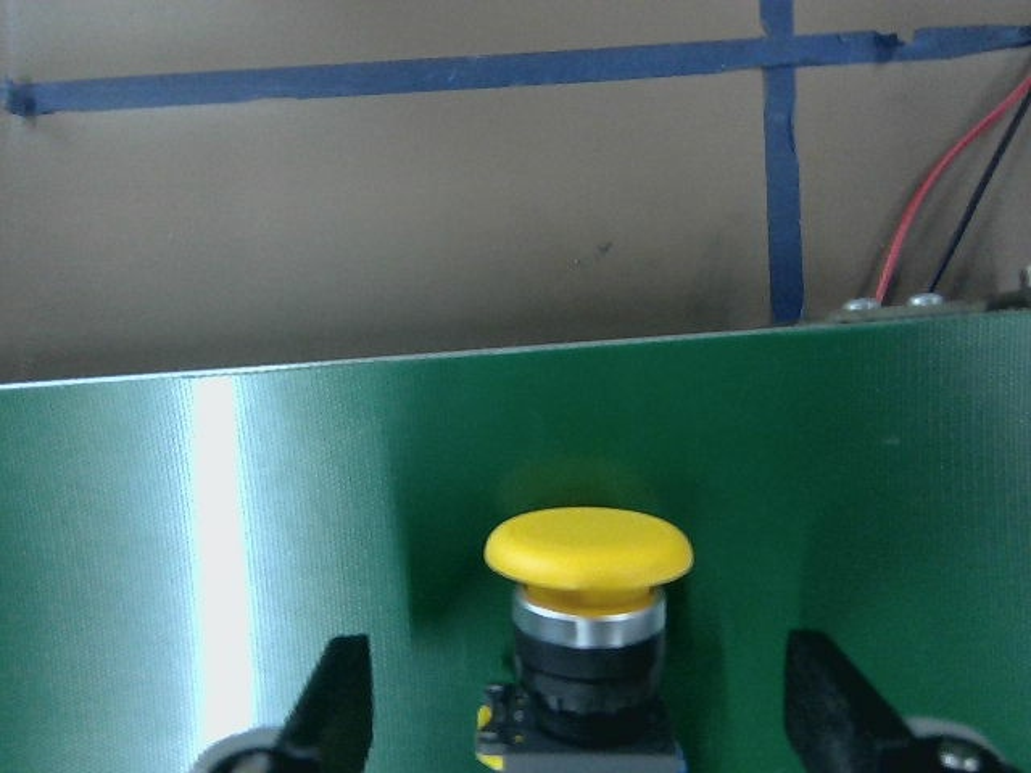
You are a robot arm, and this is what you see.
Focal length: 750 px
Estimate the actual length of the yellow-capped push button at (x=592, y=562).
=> It measures roughly 4.1 cm.
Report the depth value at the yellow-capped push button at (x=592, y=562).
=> 14.3 cm.
